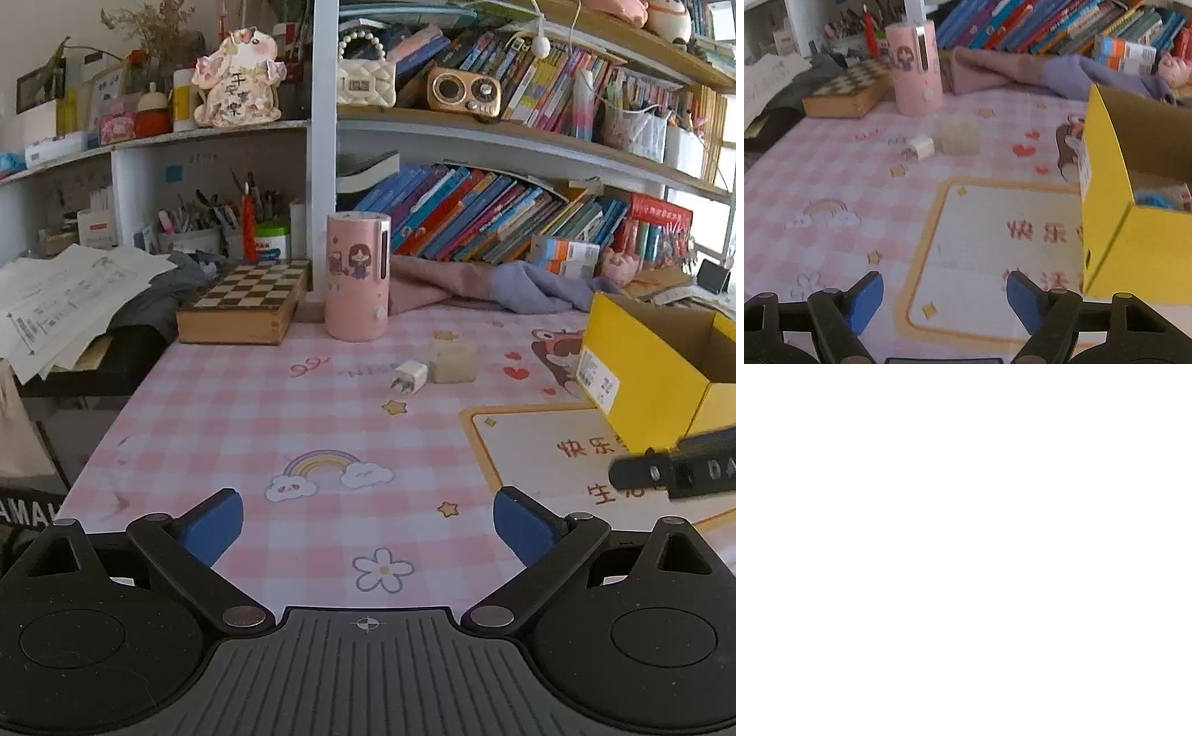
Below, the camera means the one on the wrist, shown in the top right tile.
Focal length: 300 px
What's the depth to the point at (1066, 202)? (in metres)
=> 0.347 metres
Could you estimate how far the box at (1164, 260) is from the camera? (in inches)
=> 7.7 inches
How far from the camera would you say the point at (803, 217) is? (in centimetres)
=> 34.0 centimetres
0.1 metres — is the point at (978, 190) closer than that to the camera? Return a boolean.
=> false
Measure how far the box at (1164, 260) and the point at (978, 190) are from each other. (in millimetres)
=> 231 millimetres
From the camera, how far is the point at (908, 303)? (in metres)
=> 0.252 metres
